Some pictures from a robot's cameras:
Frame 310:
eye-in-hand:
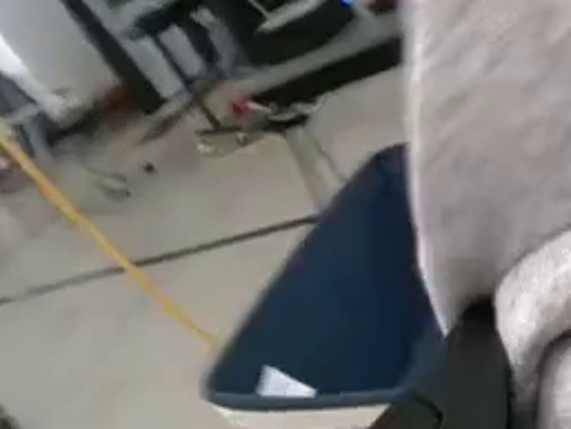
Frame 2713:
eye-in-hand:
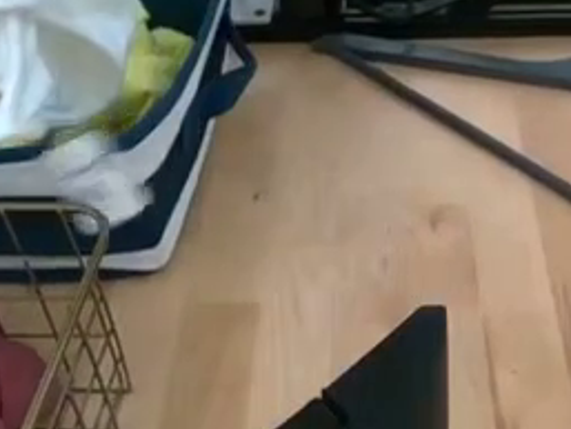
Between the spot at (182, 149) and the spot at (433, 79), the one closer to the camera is the spot at (182, 149).
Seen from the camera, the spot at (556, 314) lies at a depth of 43 cm.
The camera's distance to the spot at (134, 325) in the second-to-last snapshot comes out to 334 cm.
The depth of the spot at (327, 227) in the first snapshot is 54 cm.
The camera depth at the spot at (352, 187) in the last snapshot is 53 cm.
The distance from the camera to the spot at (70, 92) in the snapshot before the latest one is 543 cm.
